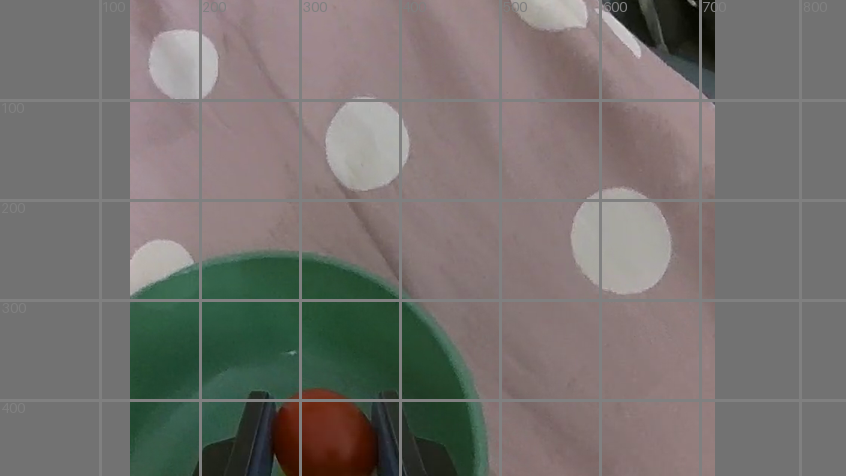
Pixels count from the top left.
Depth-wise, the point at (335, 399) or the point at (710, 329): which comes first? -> The point at (335, 399).
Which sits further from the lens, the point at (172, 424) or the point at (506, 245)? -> The point at (506, 245).
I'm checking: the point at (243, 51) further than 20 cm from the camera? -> Yes.
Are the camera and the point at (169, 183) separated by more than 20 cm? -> Yes.
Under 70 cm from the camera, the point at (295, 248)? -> Yes.
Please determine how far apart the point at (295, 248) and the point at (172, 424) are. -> 16.0 cm.
